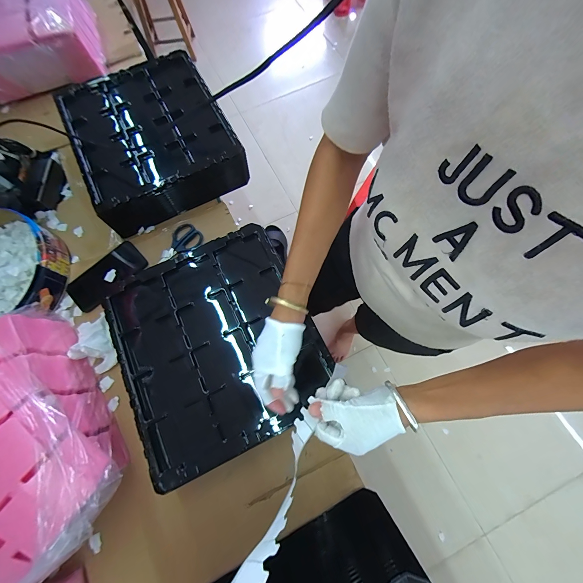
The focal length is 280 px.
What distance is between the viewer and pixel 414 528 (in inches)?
41.72

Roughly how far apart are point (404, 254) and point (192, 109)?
0.639 m

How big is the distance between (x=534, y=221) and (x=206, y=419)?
489mm

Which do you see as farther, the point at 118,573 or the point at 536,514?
the point at 536,514

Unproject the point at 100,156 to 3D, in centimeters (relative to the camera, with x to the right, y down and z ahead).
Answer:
(-41.4, -29.2, 61.4)

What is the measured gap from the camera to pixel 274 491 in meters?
0.497

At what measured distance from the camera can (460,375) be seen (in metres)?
0.356

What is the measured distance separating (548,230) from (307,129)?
66.33 inches

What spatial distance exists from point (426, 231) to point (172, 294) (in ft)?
1.479

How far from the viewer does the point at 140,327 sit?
0.521m

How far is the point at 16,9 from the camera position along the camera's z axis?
697 millimetres

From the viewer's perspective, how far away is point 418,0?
7.07 inches

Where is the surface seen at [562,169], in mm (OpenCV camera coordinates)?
(152, -68, 161)

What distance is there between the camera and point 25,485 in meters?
0.357

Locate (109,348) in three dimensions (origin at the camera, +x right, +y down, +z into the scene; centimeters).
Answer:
(-36.2, 11.4, 56.2)

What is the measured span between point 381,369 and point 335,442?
3.069 feet

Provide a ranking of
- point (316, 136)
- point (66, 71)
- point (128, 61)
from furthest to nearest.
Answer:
point (316, 136) → point (128, 61) → point (66, 71)

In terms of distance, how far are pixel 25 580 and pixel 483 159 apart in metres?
0.643

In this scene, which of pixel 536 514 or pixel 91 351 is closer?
pixel 91 351

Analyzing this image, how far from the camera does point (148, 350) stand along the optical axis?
1.662 ft

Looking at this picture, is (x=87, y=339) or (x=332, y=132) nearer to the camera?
(x=332, y=132)

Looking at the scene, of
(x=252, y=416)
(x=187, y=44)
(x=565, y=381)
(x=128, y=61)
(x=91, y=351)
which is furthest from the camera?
(x=187, y=44)

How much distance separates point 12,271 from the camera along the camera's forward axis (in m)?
0.587
